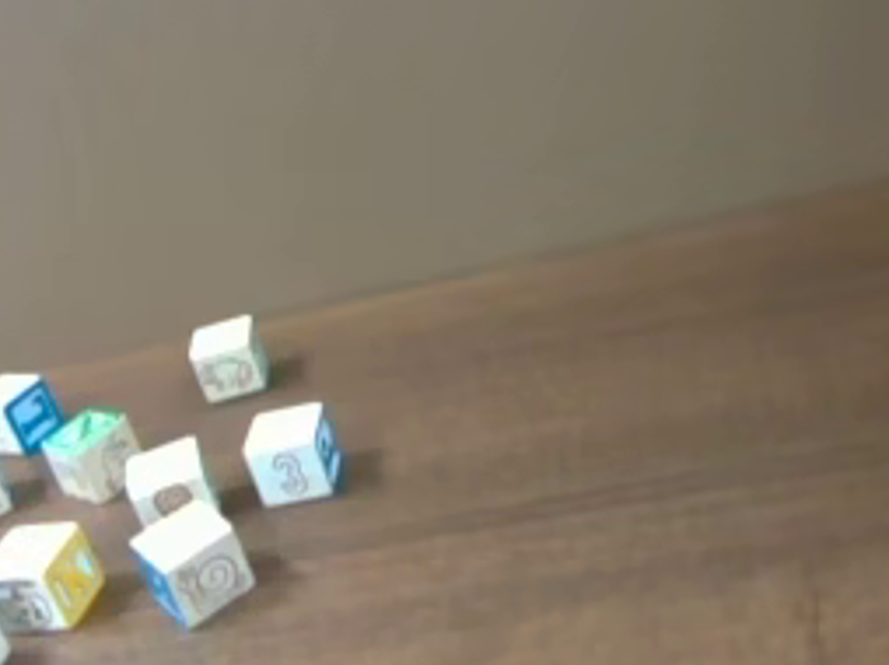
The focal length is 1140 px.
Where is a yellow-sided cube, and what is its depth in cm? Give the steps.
Position in the image: (43, 568)
Endpoints: (34, 528), (45, 629)
Size in pixels = sqrt((45 - 34)^2 + (629 - 528)^2) = 102 px
Actual size ≈ 3.8 cm
Distance = focal length * actual size / size in pixels = 1140 * 3.8 / 102 = 42.5 cm
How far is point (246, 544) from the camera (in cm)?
44.9
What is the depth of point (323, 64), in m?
0.59
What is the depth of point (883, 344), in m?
0.46
